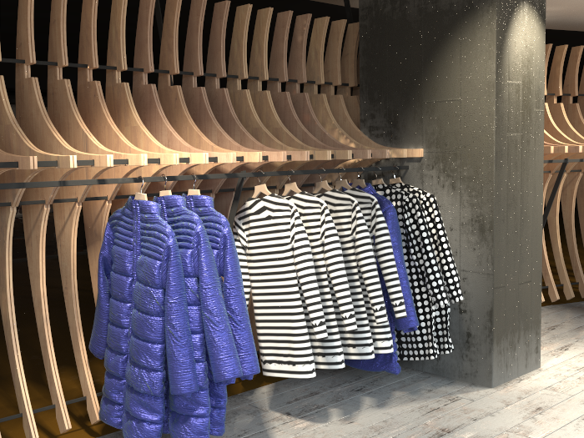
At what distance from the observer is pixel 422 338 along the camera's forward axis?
185 inches

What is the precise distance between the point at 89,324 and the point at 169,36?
11.0ft

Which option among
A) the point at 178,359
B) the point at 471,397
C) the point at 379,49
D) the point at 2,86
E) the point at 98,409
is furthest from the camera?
the point at 379,49

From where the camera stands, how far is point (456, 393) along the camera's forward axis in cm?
470

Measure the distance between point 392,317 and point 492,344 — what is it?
689 millimetres

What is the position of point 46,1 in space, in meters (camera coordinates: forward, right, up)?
(6.50, -2.16, 1.91)

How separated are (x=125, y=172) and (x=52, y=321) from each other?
11.6 feet

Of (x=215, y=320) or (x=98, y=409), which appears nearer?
(x=215, y=320)

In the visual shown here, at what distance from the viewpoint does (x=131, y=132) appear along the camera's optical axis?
424 cm

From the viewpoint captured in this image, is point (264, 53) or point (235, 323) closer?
point (235, 323)

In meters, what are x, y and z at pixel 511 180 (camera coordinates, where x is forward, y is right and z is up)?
(4.81, 1.43, 0.25)

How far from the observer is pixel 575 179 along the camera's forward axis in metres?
7.26

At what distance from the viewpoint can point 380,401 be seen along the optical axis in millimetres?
4572

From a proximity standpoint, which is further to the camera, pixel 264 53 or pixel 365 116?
pixel 365 116

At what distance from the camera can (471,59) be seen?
472cm

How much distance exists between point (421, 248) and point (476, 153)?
71 cm

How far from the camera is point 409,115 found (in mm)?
5107

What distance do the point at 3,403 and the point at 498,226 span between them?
3353 millimetres

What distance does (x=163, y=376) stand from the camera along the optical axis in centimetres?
359

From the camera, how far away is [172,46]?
4.51 m

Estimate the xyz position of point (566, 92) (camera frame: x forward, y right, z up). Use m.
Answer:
(7.30, 2.71, 1.25)

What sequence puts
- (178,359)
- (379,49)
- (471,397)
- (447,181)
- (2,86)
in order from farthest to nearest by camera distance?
(379,49) → (447,181) → (471,397) → (2,86) → (178,359)

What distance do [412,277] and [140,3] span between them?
2.37 meters
